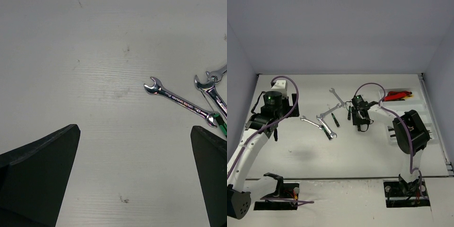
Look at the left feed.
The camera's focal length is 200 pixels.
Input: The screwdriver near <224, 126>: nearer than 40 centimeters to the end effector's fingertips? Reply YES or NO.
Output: YES.
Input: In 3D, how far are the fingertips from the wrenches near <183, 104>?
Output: 23.3 centimeters.
